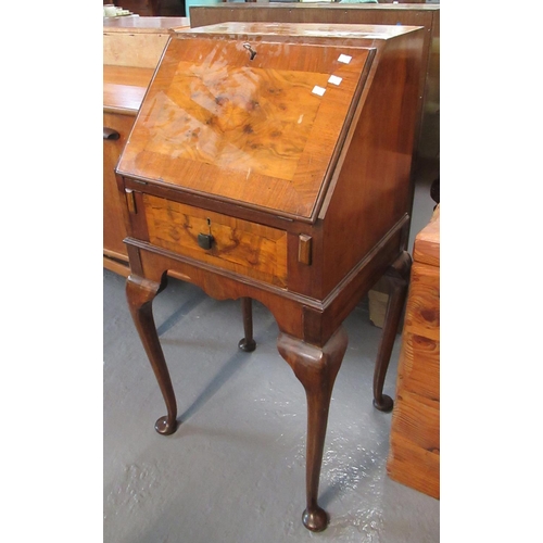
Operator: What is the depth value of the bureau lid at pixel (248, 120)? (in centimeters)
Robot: The depth is 151 centimeters.
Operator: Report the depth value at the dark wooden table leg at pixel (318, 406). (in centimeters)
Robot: Roughly 159 centimeters.
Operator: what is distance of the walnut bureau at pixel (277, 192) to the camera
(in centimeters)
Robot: Roughly 143 centimeters.
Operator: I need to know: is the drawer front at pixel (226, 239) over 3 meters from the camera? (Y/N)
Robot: N
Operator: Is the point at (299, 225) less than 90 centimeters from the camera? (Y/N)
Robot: N
